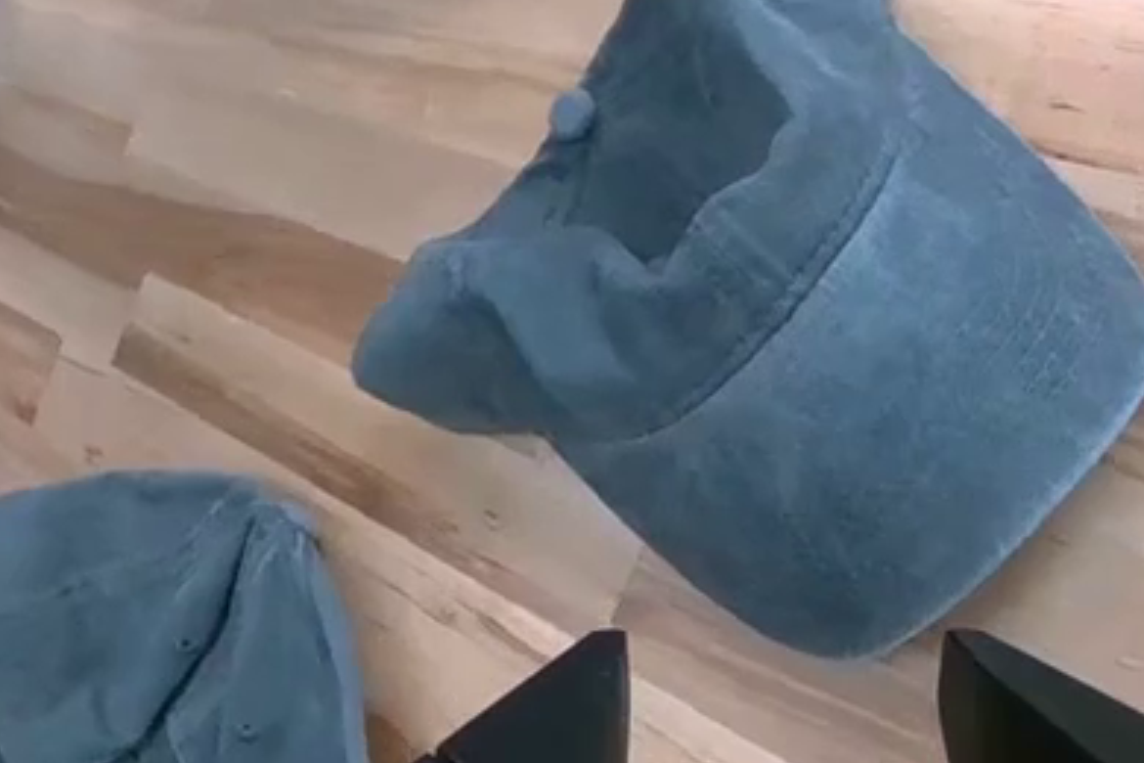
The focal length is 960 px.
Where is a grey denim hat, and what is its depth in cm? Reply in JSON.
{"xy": [787, 294], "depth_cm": 22.4}
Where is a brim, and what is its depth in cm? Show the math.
Position in the image: (840, 497)
Edge pixels: (708, 592), (1060, 186)
Size in the image = √((1060 - 708)² + (592 - 186)²) = 537 px
Actual size ≈ 13.7 cm
Distance = focal length · actual size / size in the image = 960 · 13.7 / 537 = 24.5 cm
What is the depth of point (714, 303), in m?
0.226
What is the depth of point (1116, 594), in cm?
23.9
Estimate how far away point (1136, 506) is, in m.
0.240
